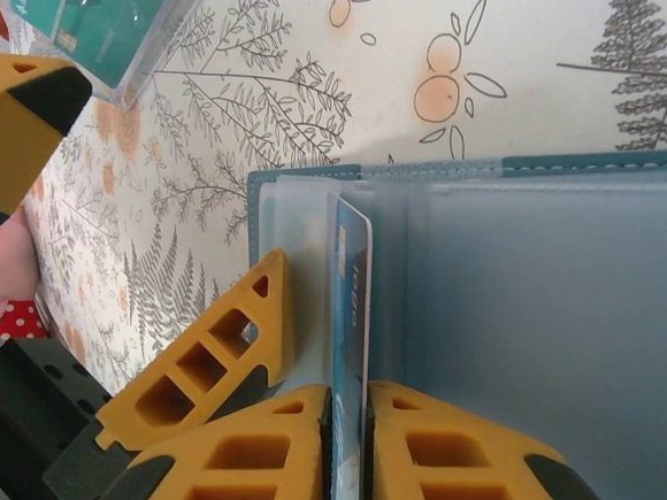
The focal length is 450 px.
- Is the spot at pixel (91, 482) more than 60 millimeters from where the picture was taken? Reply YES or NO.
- YES
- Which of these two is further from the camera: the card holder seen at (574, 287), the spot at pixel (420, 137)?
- The spot at pixel (420, 137)
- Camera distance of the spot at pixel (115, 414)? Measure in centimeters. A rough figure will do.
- 10 centimeters
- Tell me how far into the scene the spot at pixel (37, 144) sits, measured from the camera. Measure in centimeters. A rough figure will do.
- 16 centimeters
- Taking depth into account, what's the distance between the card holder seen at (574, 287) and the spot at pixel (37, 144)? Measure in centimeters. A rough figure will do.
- 17 centimeters
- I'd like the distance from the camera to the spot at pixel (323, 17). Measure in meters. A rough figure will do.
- 0.13 meters
